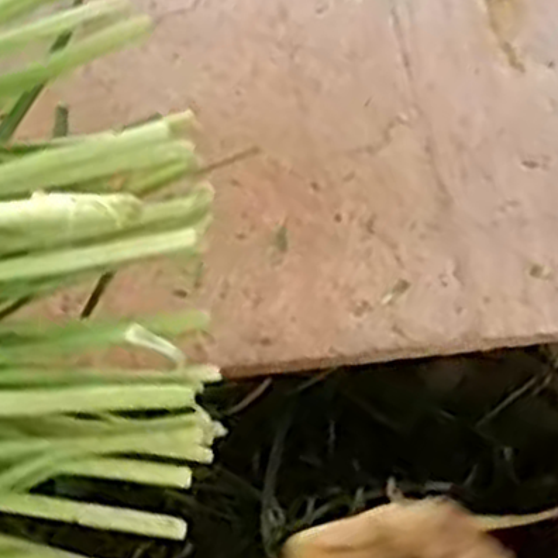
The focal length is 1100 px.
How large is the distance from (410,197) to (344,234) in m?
0.04

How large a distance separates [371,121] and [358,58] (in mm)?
38

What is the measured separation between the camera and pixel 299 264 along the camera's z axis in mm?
485

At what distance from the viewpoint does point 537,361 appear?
88.4 centimetres

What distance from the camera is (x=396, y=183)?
505 mm

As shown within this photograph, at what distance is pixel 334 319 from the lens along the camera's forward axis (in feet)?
1.55

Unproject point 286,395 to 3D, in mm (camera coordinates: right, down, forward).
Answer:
(6, 85, 808)

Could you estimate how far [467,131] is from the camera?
1.705 feet

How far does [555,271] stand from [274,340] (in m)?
0.13

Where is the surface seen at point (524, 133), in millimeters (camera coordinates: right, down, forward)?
(116, -69, 522)

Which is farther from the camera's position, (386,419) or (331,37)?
(386,419)

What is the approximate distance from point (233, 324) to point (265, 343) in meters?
0.02

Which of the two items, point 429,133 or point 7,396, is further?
point 429,133

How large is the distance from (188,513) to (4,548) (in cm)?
44.4

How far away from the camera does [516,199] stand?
1.651ft

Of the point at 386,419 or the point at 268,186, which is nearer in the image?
the point at 268,186

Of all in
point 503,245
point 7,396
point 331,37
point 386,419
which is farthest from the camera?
point 386,419

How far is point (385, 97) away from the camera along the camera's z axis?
0.53 meters

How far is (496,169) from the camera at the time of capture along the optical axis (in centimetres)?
51.1

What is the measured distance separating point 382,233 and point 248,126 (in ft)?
0.27

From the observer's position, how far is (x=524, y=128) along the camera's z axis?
1.712 ft

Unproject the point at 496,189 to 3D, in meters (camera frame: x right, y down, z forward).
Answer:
(0.100, -0.041, 0.506)

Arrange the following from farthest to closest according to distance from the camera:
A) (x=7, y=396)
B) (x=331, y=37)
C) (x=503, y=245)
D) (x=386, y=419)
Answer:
(x=386, y=419), (x=331, y=37), (x=503, y=245), (x=7, y=396)
